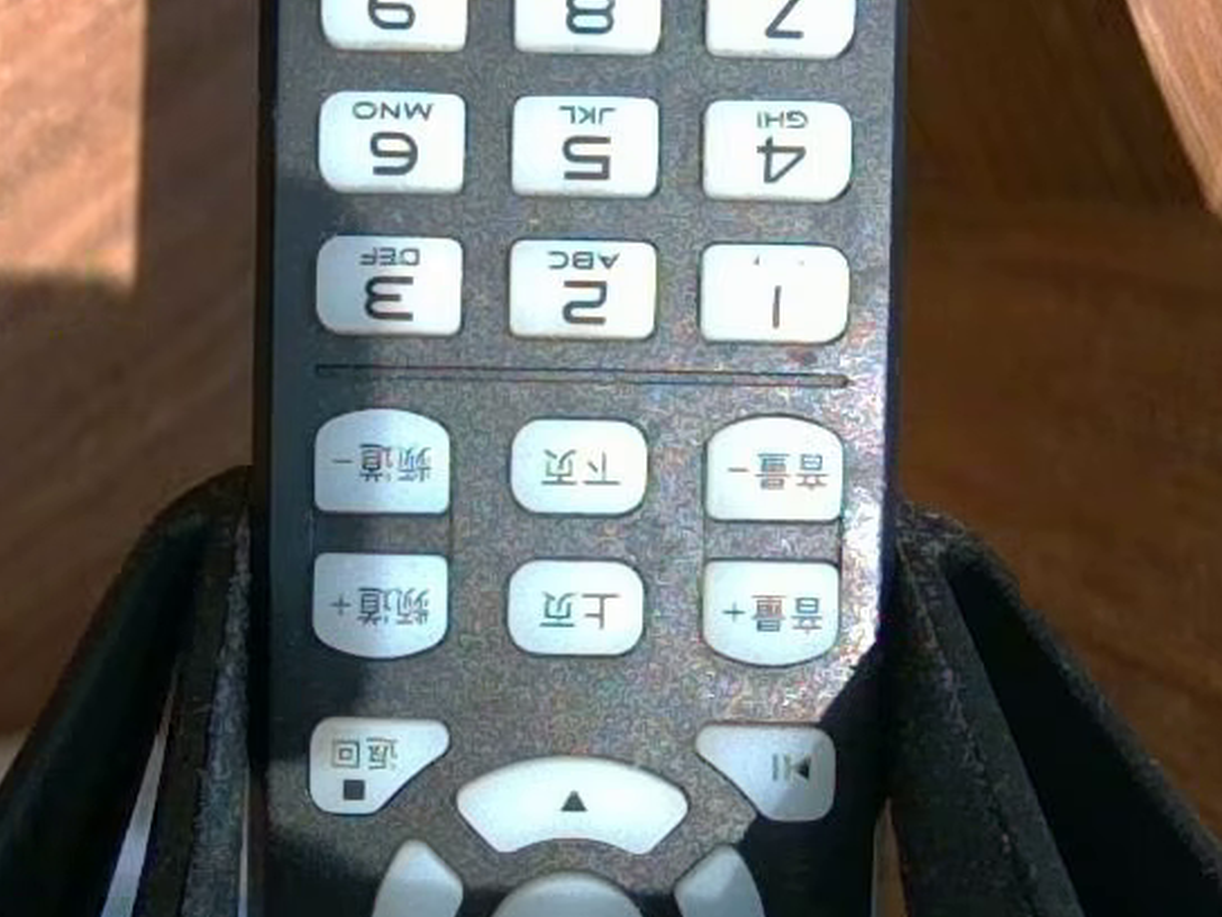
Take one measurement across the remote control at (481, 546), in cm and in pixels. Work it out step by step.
Actual span ≈ 3.9 cm
Edges: (257, 543), (883, 553)
Apparent span = √((883 - 257)² + (553 - 543)²) = 626 px
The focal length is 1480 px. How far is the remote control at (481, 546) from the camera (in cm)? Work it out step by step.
Distance = focal length × actual span / apparent span = 1480 × 3.9 / 626 = 9.2 cm
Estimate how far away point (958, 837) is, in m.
0.081
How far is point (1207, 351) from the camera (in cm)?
16.0
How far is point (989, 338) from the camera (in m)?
0.191
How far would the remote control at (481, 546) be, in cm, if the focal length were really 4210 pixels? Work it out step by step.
Distance = focal length × actual span / apparent span = 4210 × 3.9 / 626 = 26.2 cm
